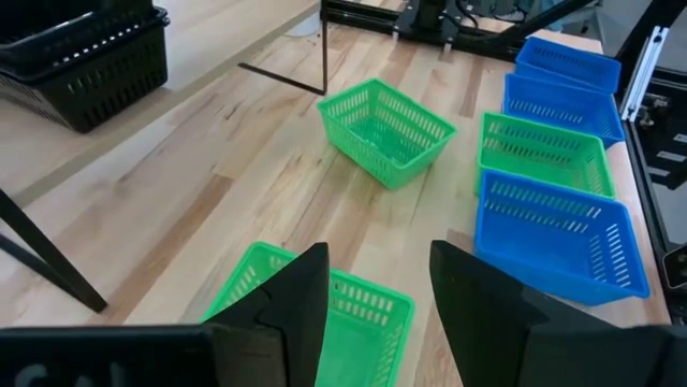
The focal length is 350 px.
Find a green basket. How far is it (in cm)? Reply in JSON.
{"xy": [382, 129], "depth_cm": 51.8}
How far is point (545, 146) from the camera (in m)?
0.483
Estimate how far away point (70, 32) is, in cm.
22.0
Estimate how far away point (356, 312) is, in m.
0.326
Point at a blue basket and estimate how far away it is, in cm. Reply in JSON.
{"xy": [559, 105], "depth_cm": 53.8}
